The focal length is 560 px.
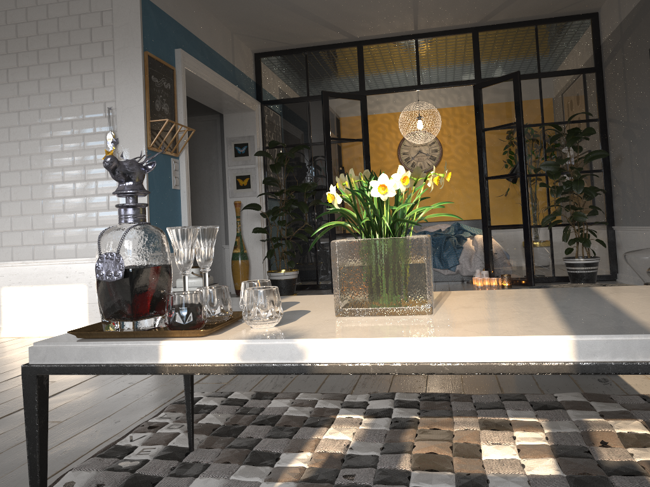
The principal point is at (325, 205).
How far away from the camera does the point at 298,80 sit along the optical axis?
274 inches

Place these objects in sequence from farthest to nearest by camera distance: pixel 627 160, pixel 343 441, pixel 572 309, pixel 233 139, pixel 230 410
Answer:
pixel 233 139, pixel 627 160, pixel 230 410, pixel 343 441, pixel 572 309

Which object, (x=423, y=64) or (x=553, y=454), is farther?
(x=423, y=64)

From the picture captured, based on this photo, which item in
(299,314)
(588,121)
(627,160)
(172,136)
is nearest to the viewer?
(299,314)

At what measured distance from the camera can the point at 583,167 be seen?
6267 mm

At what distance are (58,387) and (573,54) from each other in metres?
6.03

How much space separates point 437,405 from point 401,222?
1.15 m

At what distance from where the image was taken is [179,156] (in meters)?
4.84

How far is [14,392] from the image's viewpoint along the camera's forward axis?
2.74 meters

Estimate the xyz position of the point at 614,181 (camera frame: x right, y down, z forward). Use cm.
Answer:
(314, -26, 610)

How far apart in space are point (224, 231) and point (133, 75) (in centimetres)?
323

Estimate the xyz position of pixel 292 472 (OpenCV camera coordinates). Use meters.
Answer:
(-0.09, 0.76, 1.60)

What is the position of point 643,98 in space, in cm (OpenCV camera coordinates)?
(289, -97, 510)

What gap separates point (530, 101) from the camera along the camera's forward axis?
6406 mm

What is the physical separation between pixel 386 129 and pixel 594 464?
8.09 metres

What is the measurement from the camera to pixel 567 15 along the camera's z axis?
6345 mm

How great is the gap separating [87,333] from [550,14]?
644 centimetres

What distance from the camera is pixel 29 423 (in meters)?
1.13

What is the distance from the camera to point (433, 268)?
6944mm

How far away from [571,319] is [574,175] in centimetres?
496

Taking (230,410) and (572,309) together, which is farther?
(230,410)

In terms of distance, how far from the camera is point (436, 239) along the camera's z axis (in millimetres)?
7163
